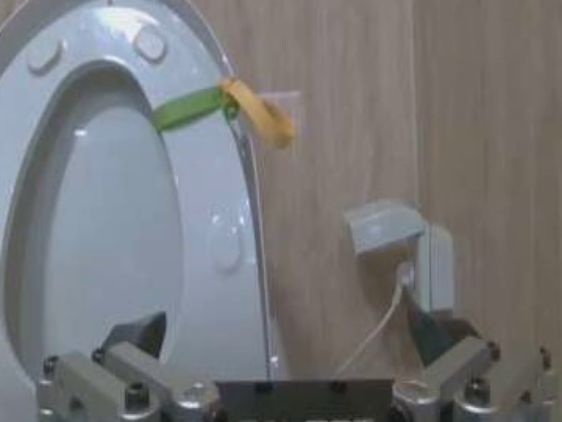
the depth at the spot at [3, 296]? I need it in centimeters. about 55.3 cm
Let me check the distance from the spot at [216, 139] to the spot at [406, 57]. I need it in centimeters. about 48.5 cm
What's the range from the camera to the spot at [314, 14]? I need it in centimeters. about 90.6 cm
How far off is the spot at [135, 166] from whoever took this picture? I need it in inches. about 24.7 in
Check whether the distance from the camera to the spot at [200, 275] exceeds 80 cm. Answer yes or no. no
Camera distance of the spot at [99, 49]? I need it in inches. about 23.8 in
